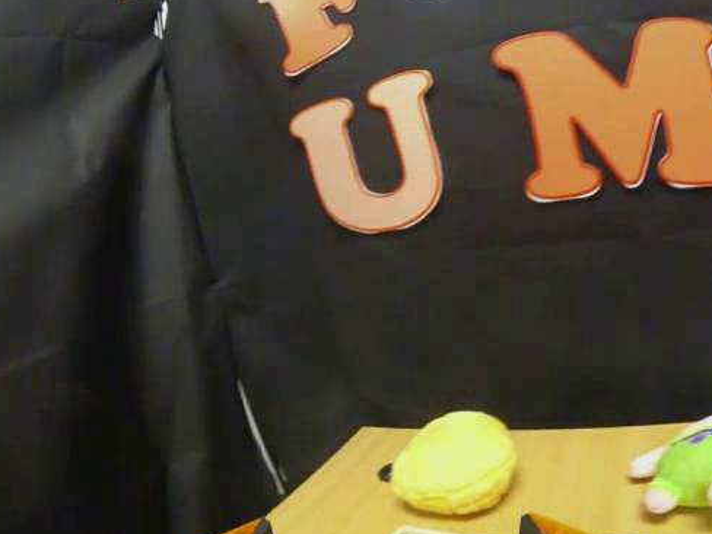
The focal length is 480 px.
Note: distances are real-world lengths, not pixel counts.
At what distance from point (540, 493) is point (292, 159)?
0.779 m

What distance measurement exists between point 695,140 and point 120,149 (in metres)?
1.051

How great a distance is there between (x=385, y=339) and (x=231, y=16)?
0.896 meters

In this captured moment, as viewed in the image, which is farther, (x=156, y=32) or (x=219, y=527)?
(x=156, y=32)

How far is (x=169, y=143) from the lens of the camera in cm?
100.5

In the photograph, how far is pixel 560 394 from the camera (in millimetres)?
713

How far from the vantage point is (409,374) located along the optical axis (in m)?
0.867

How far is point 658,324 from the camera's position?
2.011 feet

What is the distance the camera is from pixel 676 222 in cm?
57.8

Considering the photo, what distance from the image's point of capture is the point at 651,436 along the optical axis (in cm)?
53.8

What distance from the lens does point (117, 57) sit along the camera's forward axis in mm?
946

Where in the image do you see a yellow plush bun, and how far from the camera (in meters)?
(453,463), 0.486 meters

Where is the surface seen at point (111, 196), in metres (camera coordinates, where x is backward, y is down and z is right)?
(-0.885, -0.180, -0.500)

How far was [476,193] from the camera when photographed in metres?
0.735

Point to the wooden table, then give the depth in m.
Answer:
[587, 483], 0.483 m

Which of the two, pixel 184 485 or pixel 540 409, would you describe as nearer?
pixel 540 409

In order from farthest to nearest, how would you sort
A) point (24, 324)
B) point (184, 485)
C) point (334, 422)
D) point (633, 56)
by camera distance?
1. point (334, 422)
2. point (184, 485)
3. point (24, 324)
4. point (633, 56)

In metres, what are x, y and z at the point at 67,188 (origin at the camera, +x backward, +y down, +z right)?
(-0.802, -0.192, -0.560)

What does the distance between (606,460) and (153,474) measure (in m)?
0.820
